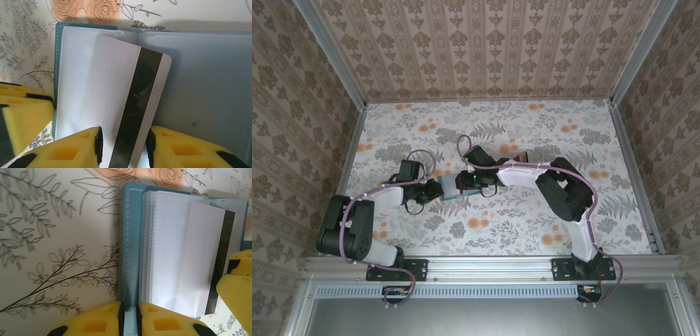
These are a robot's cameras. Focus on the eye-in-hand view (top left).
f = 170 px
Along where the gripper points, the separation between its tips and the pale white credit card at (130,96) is 0.006m.
